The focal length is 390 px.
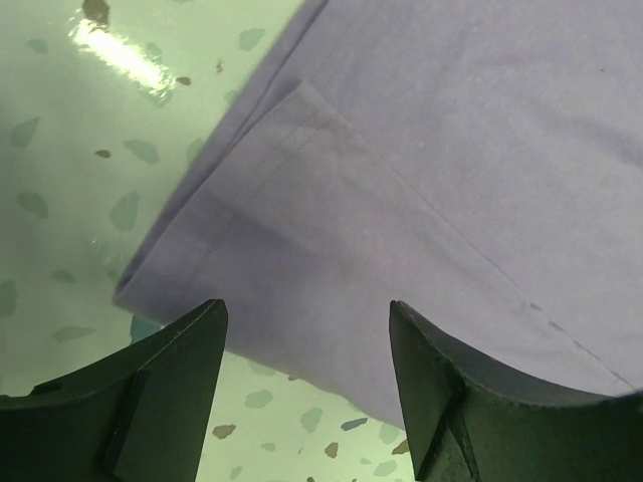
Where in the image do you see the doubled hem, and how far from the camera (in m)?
[227, 187], 0.168 m

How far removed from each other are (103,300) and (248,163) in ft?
0.28

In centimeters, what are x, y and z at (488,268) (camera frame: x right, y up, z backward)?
(9.5, -1.4, -23.1)

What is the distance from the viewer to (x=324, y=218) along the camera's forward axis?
18.7 centimetres

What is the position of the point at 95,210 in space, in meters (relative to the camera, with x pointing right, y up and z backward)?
(-0.092, 0.013, -0.154)

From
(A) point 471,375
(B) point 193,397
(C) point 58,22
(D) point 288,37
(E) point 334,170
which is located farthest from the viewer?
(E) point 334,170

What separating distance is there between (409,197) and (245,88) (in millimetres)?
94

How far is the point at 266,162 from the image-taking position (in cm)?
17.1

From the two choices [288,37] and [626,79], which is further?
[626,79]

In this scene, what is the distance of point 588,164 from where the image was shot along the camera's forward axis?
0.24 meters

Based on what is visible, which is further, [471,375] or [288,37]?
[288,37]

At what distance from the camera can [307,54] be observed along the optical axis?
0.17 metres

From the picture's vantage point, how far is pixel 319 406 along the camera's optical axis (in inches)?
8.48

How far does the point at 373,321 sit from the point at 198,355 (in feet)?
0.38

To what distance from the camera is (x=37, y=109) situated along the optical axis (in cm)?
13.9

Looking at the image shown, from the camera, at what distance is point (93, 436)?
0.06 metres

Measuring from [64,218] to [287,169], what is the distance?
9.1 centimetres

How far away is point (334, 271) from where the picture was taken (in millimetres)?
197
